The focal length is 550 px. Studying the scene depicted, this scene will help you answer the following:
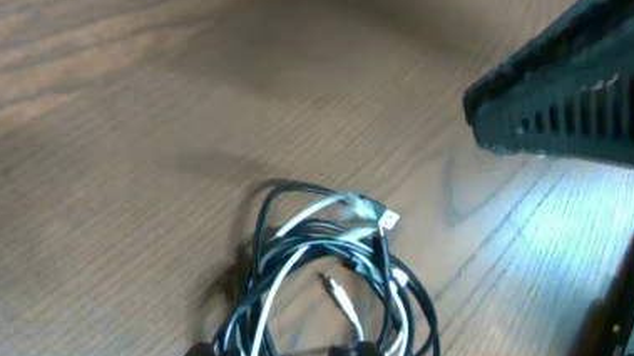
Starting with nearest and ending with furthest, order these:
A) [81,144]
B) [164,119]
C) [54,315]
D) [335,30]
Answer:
[54,315]
[81,144]
[164,119]
[335,30]

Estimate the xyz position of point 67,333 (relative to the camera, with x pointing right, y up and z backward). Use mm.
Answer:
(-119, -74, -250)

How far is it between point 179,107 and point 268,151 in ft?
0.20

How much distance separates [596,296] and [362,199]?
0.865 ft

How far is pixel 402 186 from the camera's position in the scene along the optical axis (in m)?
0.40

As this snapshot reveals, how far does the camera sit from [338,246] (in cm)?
33.4

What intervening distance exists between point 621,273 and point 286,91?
375 mm

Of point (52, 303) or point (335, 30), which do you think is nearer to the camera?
point (52, 303)

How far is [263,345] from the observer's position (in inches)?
11.33

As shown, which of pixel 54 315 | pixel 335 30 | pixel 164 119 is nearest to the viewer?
pixel 54 315

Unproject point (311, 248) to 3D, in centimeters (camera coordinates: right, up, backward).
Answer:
(-0.4, -4.2, -32.6)

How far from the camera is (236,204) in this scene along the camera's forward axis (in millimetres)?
322

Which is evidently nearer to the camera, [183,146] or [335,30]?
[183,146]

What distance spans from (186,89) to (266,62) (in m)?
0.07

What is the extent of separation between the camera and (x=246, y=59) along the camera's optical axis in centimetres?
36.0

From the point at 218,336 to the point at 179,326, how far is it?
0.02 m

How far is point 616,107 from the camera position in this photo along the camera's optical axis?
18.6 centimetres

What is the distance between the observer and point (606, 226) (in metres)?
0.54

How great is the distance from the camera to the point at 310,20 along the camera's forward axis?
40.3 cm

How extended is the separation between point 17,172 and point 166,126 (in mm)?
85

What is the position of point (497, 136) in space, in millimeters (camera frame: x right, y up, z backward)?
(62, 14, -192)

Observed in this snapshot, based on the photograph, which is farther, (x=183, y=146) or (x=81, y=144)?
(x=183, y=146)

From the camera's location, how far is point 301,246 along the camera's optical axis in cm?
31.7
